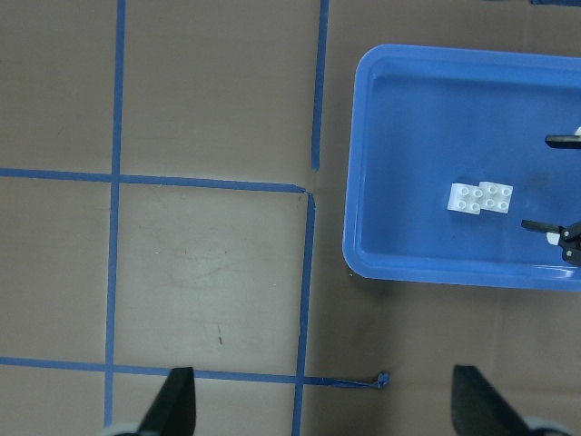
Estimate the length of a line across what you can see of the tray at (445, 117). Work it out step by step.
Real span ≈ 26.2 cm
Opposite edges: (460, 284), (475, 51)
Apparent span = √((475 − 460)² + (284 − 51)²) = 233 px
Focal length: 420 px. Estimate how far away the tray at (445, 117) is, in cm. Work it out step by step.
Distance from the camera = focal length × real span ÷ apparent span = 420 × 26.2 ÷ 233 = 47.2 cm
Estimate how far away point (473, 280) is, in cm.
48.5
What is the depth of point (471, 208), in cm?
48.9
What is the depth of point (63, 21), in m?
0.50
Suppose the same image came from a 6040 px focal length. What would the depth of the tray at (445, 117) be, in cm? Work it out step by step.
Distance from the camera = focal length × real span ÷ apparent span = 6040 × 26.2 ÷ 233 = 679.2 cm
